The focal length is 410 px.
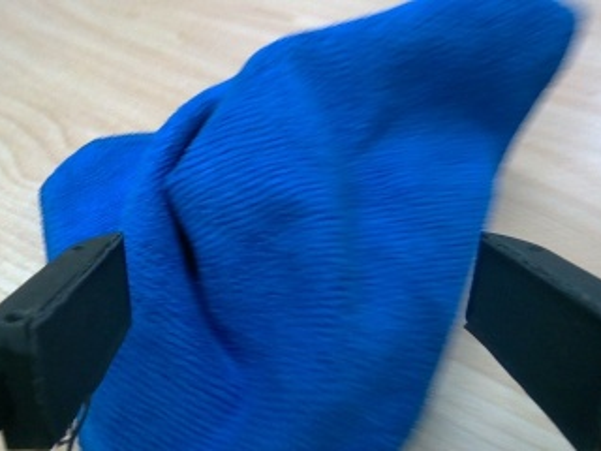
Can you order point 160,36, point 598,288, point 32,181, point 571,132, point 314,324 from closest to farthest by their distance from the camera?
point 598,288, point 314,324, point 32,181, point 571,132, point 160,36

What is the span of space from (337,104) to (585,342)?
87mm

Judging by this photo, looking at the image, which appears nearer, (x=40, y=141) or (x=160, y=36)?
(x=40, y=141)

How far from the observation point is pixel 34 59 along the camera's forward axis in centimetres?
24.1

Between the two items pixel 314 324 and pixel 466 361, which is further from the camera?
pixel 466 361

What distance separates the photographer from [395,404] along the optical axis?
0.098 m

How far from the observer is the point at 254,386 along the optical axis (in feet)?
0.360

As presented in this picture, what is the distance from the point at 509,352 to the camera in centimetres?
8.3

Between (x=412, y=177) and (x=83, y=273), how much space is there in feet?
0.322

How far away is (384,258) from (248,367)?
0.160 ft

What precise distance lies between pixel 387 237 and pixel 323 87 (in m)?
0.049

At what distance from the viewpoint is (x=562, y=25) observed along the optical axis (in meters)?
0.131

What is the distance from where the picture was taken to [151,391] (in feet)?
0.332

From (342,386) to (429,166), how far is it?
0.070 metres

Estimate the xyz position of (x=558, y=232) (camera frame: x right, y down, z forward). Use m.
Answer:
(0.103, 0.003, 0.172)

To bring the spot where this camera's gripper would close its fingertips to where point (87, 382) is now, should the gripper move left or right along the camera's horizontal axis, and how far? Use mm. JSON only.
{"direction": "left", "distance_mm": 36}

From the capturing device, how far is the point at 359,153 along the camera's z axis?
0.130 m

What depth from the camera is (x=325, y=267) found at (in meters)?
0.110

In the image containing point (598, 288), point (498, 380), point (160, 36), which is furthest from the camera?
point (160, 36)

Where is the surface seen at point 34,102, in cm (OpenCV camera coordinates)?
(-14.9, -6.9, 21.5)

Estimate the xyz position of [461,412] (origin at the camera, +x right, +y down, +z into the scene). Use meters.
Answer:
(0.049, 0.057, 0.129)

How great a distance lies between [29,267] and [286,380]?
0.380 ft

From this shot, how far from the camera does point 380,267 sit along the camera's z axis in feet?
0.389

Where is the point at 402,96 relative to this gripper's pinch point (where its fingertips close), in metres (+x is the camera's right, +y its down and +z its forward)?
(0.033, -0.047, 0.018)

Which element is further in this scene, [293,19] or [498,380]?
[293,19]

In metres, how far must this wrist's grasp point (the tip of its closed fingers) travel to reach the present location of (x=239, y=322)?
0.026

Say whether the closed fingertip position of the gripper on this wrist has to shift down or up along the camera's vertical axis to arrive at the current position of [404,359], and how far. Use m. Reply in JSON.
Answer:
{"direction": "down", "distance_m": 0.027}
